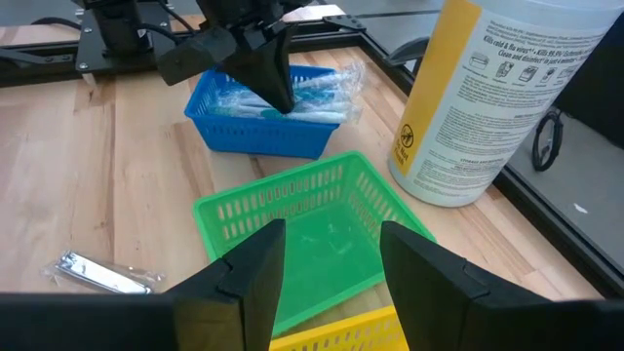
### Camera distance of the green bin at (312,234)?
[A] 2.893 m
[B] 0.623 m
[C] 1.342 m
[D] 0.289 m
D

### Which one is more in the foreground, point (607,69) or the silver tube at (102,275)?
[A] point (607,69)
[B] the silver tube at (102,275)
B

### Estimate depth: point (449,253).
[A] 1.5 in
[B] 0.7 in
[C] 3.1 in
C

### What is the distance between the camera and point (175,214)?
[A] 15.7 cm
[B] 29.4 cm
B

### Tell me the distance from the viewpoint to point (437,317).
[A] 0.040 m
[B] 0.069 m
B

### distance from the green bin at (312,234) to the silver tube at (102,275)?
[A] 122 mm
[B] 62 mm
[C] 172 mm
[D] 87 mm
C

